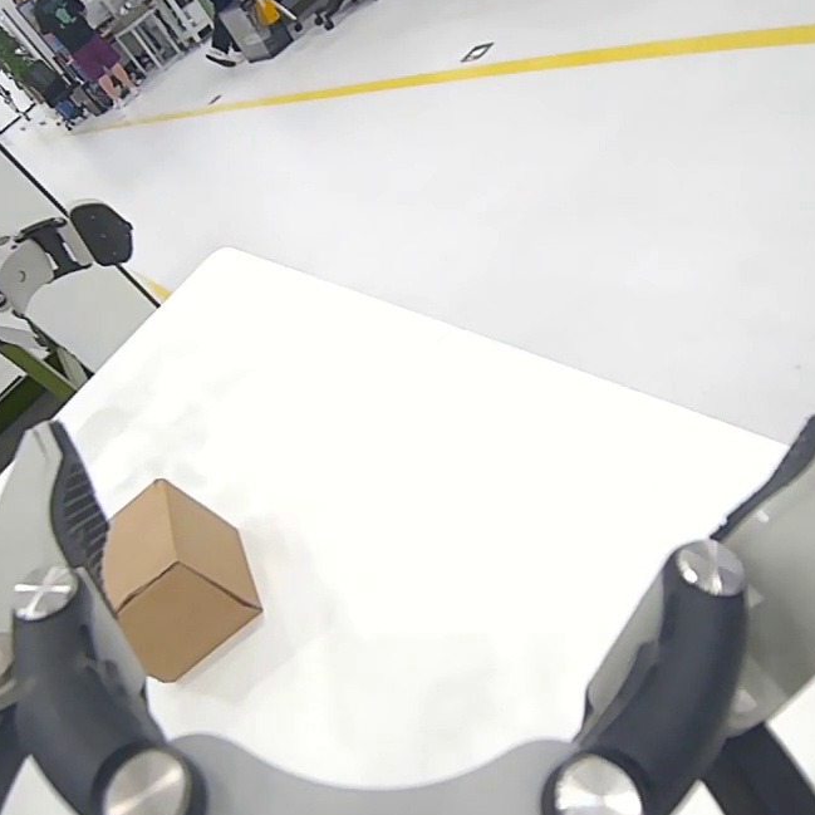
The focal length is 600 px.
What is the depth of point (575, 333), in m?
1.259
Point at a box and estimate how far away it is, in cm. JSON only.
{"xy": [180, 589], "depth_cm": 35.2}
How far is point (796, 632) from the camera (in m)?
0.075
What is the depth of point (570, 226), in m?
1.490
